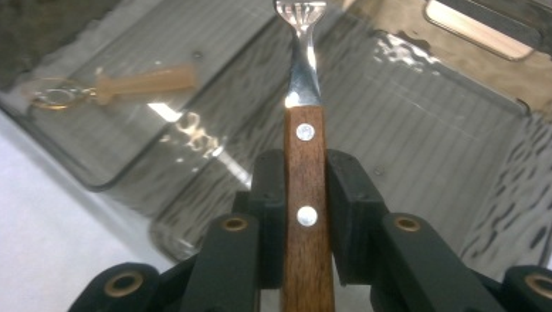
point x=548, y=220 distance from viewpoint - 15.1 cm
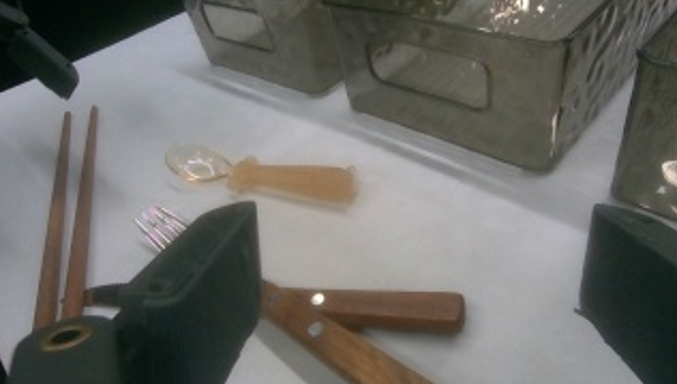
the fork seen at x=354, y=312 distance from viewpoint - 19.4 cm
